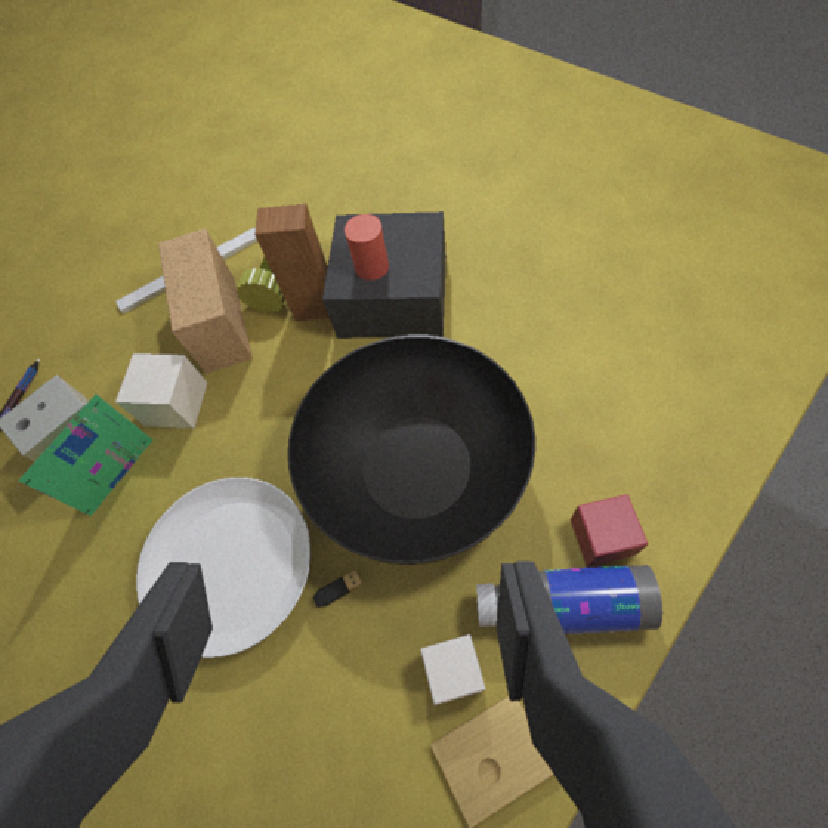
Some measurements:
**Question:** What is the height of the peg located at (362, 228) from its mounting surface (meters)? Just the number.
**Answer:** 0.049

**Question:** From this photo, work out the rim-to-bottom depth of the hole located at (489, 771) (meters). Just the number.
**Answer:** 0.007

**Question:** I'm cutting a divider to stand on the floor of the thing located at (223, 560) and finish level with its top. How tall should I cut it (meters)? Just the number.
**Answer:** 0.015

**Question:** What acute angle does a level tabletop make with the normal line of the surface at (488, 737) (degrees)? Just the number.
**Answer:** 90

